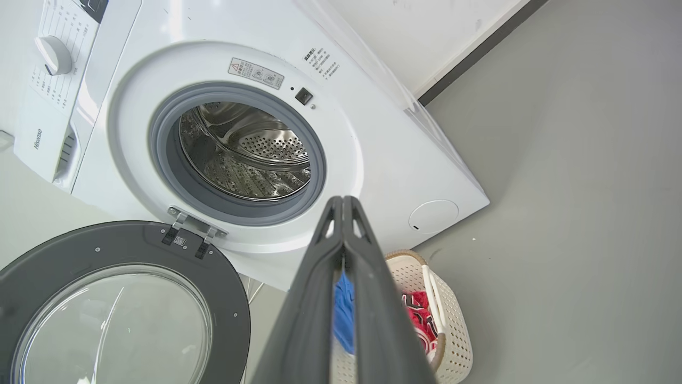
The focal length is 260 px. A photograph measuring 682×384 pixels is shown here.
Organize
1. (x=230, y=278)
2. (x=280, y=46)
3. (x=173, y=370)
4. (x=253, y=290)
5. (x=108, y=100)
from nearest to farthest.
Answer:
(x=280, y=46) → (x=108, y=100) → (x=173, y=370) → (x=230, y=278) → (x=253, y=290)

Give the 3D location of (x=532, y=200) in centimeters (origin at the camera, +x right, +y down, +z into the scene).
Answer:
(42.2, 2.3, 56.0)

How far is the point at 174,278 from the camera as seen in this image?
0.548 meters

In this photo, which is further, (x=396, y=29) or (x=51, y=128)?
(x=396, y=29)

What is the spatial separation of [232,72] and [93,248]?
42.5cm

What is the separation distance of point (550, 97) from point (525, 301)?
520 millimetres

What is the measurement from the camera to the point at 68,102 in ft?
1.429

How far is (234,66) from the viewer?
0.411 metres

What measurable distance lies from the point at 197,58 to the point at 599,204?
0.735 m

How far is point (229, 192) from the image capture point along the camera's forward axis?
686 mm

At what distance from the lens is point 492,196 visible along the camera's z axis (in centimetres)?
64.0

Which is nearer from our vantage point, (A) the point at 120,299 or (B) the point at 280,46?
(B) the point at 280,46

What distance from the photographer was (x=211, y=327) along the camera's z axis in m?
0.563

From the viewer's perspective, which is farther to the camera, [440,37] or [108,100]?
[440,37]

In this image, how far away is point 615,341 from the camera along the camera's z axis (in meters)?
0.358

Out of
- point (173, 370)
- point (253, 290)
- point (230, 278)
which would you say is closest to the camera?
point (173, 370)

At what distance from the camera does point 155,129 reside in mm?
482

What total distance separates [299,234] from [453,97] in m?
0.752

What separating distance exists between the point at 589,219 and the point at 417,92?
716 millimetres

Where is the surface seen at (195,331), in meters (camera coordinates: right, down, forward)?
(-0.301, 0.299, 0.547)

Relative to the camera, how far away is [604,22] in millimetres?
633

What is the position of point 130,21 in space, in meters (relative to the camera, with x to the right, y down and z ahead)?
(-0.289, -0.236, 0.354)

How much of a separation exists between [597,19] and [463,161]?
20.33 inches
